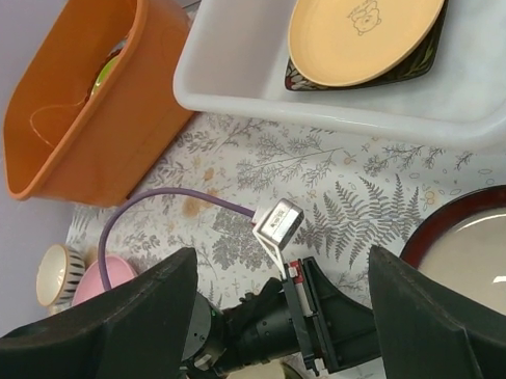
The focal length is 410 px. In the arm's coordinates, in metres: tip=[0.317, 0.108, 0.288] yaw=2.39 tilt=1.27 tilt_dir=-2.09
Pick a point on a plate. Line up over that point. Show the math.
Plate: pixel (370, 5)
Where the gripper would land: (470, 305)
Gap right in the image ≈ -0.058 m
Gap up in the image ≈ 0.342 m
Image right, in the arm's axes = (cos(yaw), sin(yaw)) = (cos(2.39), sin(2.39)) = (-0.731, 0.683)
Image up, in the arm's axes = (-sin(yaw), cos(yaw)) = (-0.683, -0.731)
Move = gap right · image right + gap up · image up = -0.058 · (-0.731, 0.683) + 0.342 · (-0.683, -0.731) = (-0.191, -0.290) m
Target = tip + move = (0.317, 0.108) + (-0.191, -0.290) = (0.126, -0.182) m
Distance to move = √((-0.191)² + (-0.290)²) = 0.347 m
Lined up before moving (within 0.02 m)? 0.347 ≥ 0.02, so no
